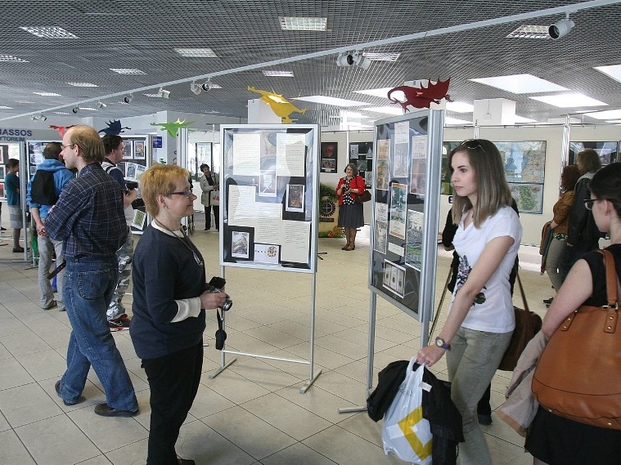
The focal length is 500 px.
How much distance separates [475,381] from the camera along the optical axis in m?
1.95

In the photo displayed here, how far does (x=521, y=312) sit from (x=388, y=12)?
4.17 meters

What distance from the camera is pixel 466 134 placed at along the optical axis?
8.69m

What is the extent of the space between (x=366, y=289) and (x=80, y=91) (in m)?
9.46

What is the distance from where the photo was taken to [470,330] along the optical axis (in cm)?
196

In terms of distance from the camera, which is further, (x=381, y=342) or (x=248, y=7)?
(x=248, y=7)

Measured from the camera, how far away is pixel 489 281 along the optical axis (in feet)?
6.29

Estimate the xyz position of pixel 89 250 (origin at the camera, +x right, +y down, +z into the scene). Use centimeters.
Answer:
(-123, 10, 282)

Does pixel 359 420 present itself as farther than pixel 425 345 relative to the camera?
Yes

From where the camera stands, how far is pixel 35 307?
5201 mm

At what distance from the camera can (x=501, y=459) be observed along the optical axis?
2598mm

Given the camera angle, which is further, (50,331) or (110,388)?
(50,331)

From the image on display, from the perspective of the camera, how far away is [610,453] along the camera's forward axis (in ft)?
5.23

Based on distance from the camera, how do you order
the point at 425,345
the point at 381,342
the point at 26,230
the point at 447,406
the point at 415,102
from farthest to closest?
the point at 26,230 → the point at 381,342 → the point at 415,102 → the point at 425,345 → the point at 447,406

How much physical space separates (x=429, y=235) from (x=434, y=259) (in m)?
0.12

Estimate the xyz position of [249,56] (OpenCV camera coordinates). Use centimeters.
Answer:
(-96, -275, 784)

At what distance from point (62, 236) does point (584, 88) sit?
1024 centimetres

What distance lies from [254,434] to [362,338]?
1.80 m

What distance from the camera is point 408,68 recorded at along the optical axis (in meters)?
8.21

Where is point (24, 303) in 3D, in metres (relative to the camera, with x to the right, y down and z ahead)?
(-3.01, 0.75, 5.34)

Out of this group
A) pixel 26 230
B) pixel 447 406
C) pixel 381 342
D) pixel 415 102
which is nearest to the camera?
pixel 447 406

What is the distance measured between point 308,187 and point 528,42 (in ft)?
15.1

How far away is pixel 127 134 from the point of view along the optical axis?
697cm
